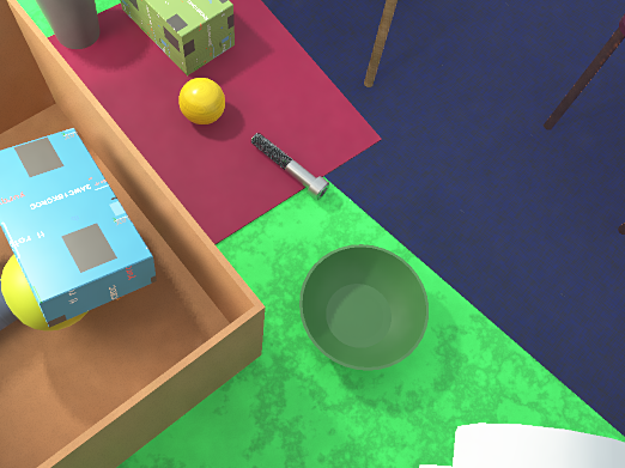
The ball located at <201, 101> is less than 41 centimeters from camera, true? no
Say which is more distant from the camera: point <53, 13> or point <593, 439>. Point <53, 13>.
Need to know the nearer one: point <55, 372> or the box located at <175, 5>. Point <55, 372>.
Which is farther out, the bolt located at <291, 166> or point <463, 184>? Farther: point <463, 184>
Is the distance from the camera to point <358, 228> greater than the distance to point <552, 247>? no
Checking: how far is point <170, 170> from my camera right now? I'd say 72.2 centimeters.
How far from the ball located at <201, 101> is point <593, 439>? Just about 56.2 centimeters.
